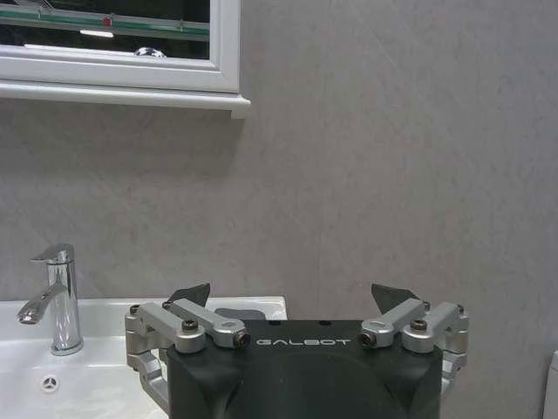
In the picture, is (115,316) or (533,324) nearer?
(115,316)

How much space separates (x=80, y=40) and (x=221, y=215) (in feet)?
1.271

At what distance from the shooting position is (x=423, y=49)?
2.344 ft

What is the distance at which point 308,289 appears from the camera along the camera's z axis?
737 millimetres

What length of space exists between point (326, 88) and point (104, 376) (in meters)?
0.671

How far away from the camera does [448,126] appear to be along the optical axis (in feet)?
2.431

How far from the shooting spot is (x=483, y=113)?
2.460ft

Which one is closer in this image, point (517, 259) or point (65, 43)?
point (65, 43)

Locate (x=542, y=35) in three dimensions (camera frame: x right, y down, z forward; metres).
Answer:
(0.594, -0.392, 0.749)

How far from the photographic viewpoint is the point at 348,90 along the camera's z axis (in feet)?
2.299

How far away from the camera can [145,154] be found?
2.148 feet

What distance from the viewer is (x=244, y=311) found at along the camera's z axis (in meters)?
0.659

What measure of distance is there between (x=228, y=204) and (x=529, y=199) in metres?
0.698

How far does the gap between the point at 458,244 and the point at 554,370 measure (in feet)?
1.337

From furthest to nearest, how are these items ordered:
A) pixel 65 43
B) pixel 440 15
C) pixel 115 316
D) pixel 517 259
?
pixel 517 259 → pixel 440 15 → pixel 115 316 → pixel 65 43

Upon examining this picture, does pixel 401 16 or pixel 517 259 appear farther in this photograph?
pixel 517 259

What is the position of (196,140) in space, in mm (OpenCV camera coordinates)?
(-154, -141, 667)

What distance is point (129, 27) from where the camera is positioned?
567mm

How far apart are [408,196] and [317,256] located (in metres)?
0.240

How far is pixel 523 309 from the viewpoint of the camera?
818mm

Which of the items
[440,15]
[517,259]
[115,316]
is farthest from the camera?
[517,259]

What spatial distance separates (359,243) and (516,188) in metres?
0.397

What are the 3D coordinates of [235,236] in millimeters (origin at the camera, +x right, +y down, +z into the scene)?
(-81, 50, 700)
